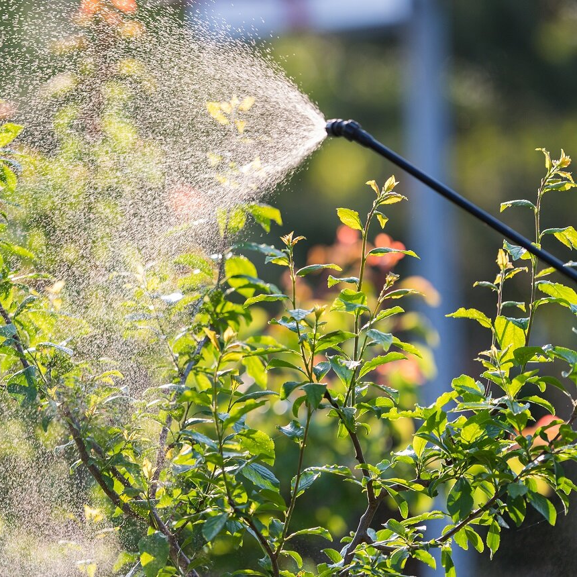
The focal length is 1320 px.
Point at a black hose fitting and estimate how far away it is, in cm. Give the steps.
Position in the image: (349, 131)
Opposite edges: (327, 122), (372, 140)
Apparent size = √((372 - 327)² + (140 - 122)²) = 48 px
Physical size ≈ 4.7 cm
Distance from the camera = focal length · physical size / apparent size = 1320 · 4.7 / 48 = 129.2 cm
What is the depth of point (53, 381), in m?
1.335
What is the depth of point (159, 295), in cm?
131.7
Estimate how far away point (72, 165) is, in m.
1.764
